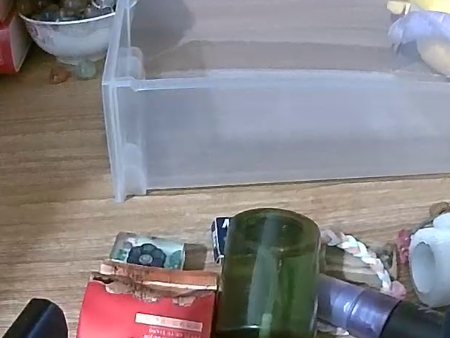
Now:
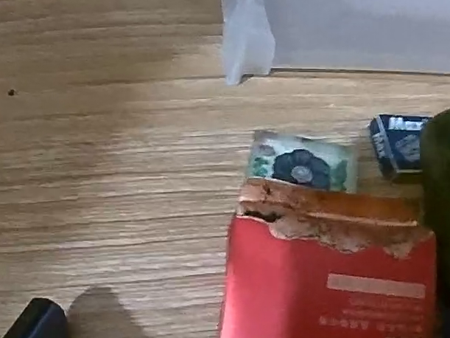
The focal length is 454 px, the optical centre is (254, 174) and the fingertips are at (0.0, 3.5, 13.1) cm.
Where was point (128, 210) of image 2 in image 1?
[43, 283]
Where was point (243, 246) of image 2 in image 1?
[90, 298]
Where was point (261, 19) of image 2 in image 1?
[132, 158]
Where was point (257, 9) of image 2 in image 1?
[128, 151]
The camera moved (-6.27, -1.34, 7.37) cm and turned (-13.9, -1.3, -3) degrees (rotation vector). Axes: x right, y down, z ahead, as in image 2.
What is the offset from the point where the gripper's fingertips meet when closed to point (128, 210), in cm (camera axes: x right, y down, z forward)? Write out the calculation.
In image 1: (43, 283)
Lens distortion: too large to triangulate
Depth by eye: about 14.1 cm
Right of the camera = (x - centre x) * depth / focal length = (128 - 254) * 14.1 / 454 = -3.9 cm
Down from the camera = (y - centre y) * depth / focal length = (210 - 174) * 14.1 / 454 = 1.1 cm
Offset = (right, down, depth) - fingertips = (-3.9, 1.1, 14.1) - (0.0, 3.5, 13.1) = (-3.9, -2.4, 1.0) cm
If I closed now, would that point be between the fingertips? no
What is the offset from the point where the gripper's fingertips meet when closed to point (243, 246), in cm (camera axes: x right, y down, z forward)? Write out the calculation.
In image 1: (90, 298)
Lens distortion: too large to triangulate
Depth by eye: about 11.0 cm
Right of the camera = (x - centre x) * depth / focal length = (243 - 254) * 11.0 / 454 = -0.3 cm
Down from the camera = (y - centre y) * depth / focal length = (246 - 174) * 11.0 / 454 = 1.7 cm
Offset = (right, down, depth) - fingertips = (-0.3, 1.7, 11.0) - (0.0, 3.5, 13.1) = (-0.3, -1.8, -2.1) cm
If I closed now, would that point be between the fingertips? no
